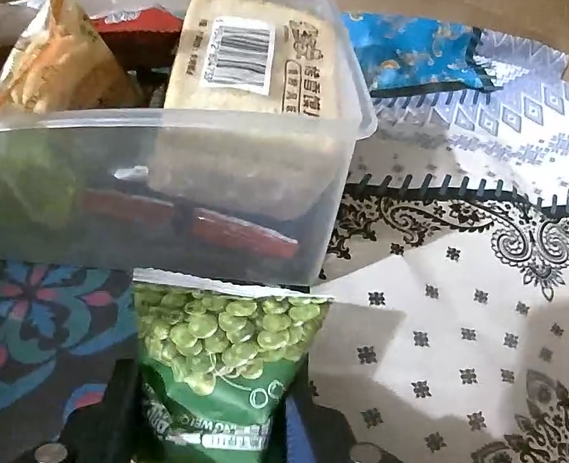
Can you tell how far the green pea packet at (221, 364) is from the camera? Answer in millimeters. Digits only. 100
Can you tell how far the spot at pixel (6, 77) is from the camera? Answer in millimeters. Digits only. 99
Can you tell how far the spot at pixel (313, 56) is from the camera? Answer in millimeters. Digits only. 134
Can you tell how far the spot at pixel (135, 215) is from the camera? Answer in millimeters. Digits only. 130
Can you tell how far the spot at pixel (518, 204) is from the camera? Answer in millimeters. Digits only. 187
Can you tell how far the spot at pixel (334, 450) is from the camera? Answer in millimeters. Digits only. 78
